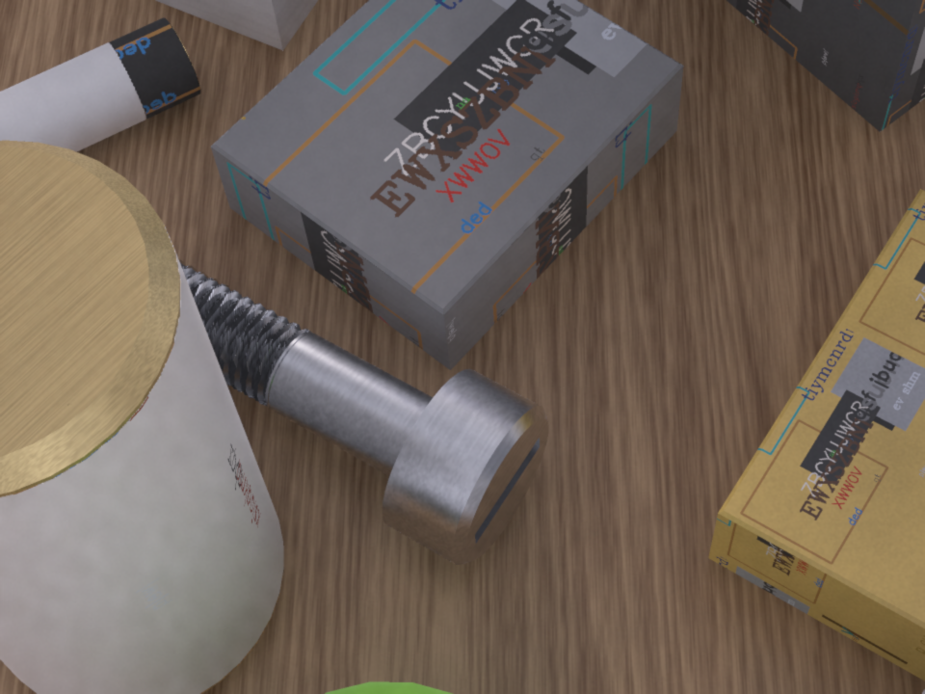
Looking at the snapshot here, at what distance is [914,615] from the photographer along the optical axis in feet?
1.080

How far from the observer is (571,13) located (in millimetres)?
404

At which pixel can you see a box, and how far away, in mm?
[449, 153], 386 mm

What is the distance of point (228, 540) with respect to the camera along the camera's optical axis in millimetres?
317

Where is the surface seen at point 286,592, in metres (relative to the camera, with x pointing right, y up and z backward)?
(-0.038, -0.054, -0.367)

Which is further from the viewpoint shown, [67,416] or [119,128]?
[119,128]

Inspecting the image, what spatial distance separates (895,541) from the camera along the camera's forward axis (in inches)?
13.26

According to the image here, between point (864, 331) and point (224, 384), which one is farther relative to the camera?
point (864, 331)

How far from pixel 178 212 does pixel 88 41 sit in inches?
2.42

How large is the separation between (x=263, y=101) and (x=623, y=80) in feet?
0.278

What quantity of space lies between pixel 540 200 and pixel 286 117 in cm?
6.4

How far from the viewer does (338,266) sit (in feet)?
1.282

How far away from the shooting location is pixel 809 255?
400 millimetres

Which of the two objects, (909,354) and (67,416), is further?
(909,354)

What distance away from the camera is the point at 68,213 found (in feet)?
0.885

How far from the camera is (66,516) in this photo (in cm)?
26.4

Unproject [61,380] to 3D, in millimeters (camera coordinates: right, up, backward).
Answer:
(-61, -5, -255)

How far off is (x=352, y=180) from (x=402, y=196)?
0.012 metres
